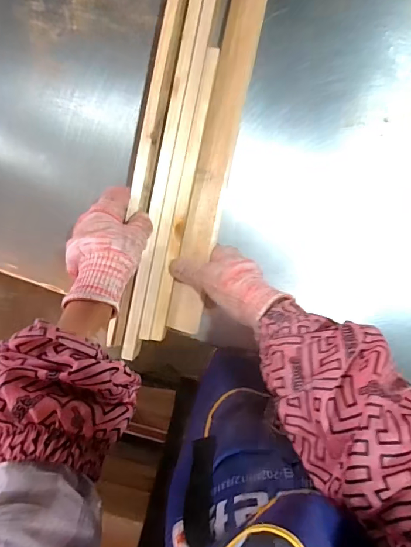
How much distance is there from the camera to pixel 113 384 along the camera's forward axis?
1.096ft

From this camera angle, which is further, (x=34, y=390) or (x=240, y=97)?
(x=240, y=97)

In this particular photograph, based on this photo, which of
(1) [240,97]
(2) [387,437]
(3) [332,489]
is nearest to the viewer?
(2) [387,437]

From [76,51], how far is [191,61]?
15.1 cm

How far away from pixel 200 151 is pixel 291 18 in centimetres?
20.4

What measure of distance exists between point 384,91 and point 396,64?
0.115 feet

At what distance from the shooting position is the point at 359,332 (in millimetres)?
344

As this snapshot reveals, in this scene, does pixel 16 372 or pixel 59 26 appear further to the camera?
pixel 59 26

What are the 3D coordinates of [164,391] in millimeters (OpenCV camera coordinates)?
(-111, 320, 1081)

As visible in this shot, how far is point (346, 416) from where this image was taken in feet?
1.017

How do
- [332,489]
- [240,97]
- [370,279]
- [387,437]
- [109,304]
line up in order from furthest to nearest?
[370,279] > [240,97] > [109,304] > [332,489] > [387,437]

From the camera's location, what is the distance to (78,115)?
1.708ft

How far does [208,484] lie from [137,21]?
558 mm

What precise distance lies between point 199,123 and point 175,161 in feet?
0.170

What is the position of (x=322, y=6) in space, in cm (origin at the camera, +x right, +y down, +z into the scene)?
(14.4, -32.9, 49.9)

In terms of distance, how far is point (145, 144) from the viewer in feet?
1.548

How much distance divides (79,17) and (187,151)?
0.216 meters

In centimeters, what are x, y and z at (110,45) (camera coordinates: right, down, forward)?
(-11.6, -28.1, 50.9)

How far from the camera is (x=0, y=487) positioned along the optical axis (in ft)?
0.923

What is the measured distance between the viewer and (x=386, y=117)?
0.499 meters

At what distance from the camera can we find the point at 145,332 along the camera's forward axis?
1.597 feet

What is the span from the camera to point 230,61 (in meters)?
0.469
